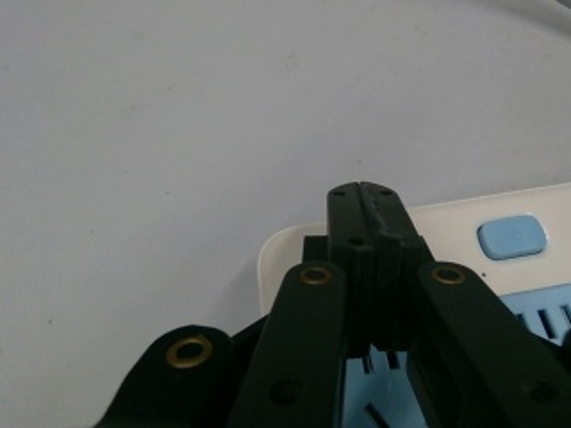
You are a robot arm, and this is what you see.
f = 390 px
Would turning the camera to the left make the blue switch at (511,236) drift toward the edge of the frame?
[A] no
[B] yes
B
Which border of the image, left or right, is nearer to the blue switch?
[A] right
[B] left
A
